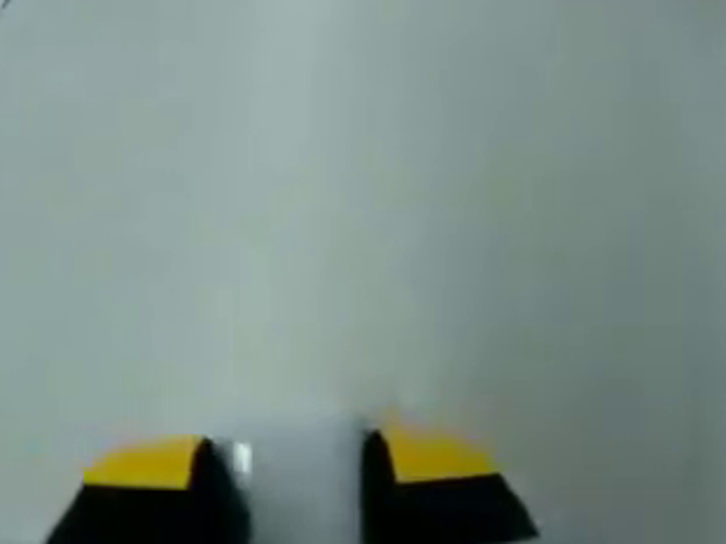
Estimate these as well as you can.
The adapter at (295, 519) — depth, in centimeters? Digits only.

9.2

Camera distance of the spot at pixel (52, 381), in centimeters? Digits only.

14.5

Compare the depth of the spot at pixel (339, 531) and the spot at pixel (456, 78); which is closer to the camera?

spot at pixel (339, 531)

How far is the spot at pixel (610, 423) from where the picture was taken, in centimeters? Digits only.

13.4

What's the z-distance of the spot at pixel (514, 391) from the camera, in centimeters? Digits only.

14.0

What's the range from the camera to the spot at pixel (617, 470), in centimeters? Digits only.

12.9

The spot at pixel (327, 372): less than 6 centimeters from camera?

Nope

